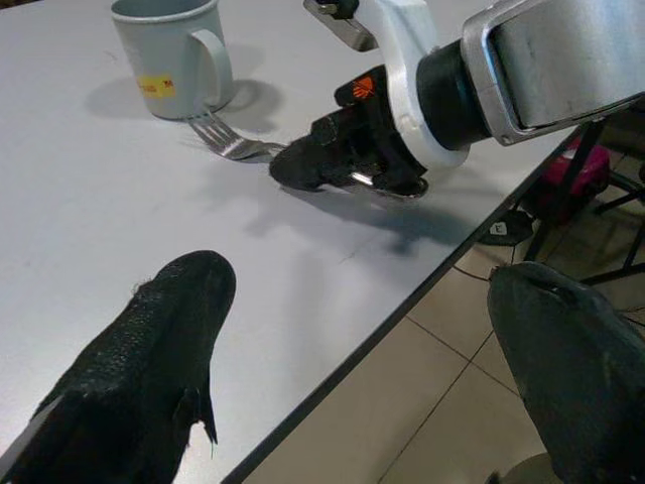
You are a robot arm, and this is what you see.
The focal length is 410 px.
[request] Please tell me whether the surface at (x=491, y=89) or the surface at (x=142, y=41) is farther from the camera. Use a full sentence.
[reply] Looking at the surface at (x=491, y=89) and the surface at (x=142, y=41), the one further back is the surface at (x=142, y=41).
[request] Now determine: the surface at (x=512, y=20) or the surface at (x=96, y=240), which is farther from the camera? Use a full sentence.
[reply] When the surface at (x=512, y=20) and the surface at (x=96, y=240) are compared by camera distance, the farther is the surface at (x=96, y=240).
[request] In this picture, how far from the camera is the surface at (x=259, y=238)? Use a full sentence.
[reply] From the viewpoint of this photo, the surface at (x=259, y=238) is 0.232 m away.
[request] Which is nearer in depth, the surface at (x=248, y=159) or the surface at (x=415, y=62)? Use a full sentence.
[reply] Of the two, the surface at (x=248, y=159) and the surface at (x=415, y=62), the one nearest the camera is the surface at (x=415, y=62).
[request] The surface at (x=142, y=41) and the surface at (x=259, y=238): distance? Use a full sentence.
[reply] The surface at (x=259, y=238) lies at a distance from the surface at (x=142, y=41) of about 0.165 m.
